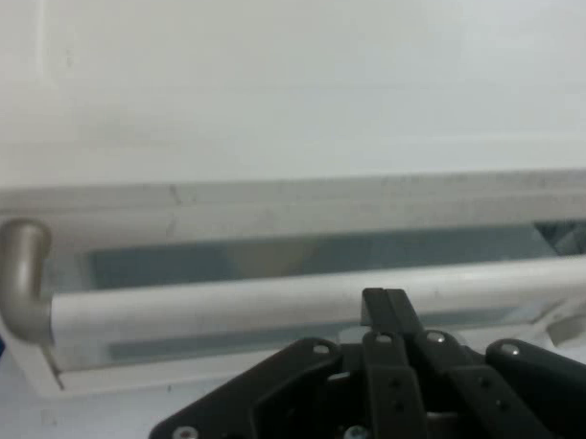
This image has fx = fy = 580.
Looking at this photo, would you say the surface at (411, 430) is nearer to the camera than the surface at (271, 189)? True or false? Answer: True
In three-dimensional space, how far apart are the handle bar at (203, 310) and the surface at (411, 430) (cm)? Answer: I get 15.7 centimetres.
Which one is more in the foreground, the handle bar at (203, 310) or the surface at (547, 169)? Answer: Looks like the handle bar at (203, 310).
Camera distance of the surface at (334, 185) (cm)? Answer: Its depth is about 26.8 centimetres.
